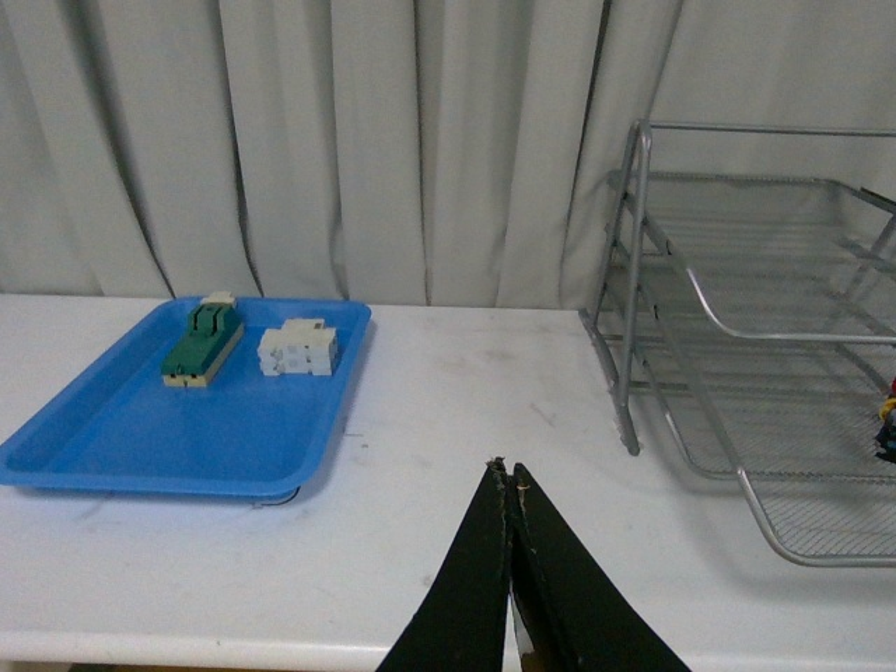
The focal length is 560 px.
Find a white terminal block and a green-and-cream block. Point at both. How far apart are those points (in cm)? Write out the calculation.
White terminal block: at (297, 347), depth ≈ 59.6 cm
Green-and-cream block: at (205, 345), depth ≈ 60.6 cm
Offset in the image plane ≈ 10.4 cm
Depth offset = 60.6 - 59.6 = 1.0 cm
Distance = sqrt(offset in the image plane^2 + depth offset^2) = sqrt(10.4^2 + 1.0^2) = 10.4 cm
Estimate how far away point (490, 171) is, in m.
0.653
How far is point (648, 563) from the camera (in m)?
0.406
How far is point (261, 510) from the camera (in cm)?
44.4
